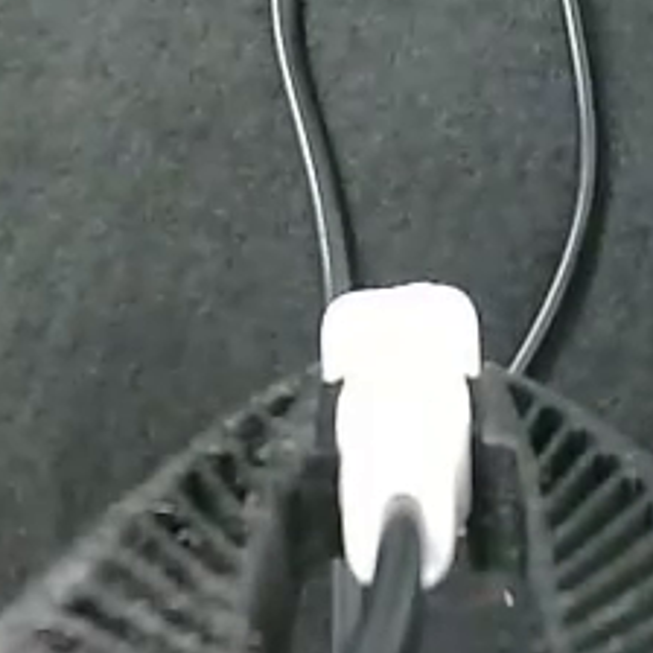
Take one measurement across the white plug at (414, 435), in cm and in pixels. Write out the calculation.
Physical size ≈ 1.3 cm
Edge pixels: (336, 435), (470, 435)
Size in the image = 470 - 336 = 134 px
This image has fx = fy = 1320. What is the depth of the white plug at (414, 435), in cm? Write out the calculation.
Distance from the camera = focal length · physical size / size in the image = 1320 · 1.3 / 134 = 12.8 cm
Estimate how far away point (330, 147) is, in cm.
20.8
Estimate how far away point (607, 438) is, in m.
0.119
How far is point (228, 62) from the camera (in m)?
0.213
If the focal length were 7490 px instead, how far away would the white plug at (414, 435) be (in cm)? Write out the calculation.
Distance from the camera = focal length · physical size / size in the image = 7490 · 1.3 / 134 = 72.7 cm
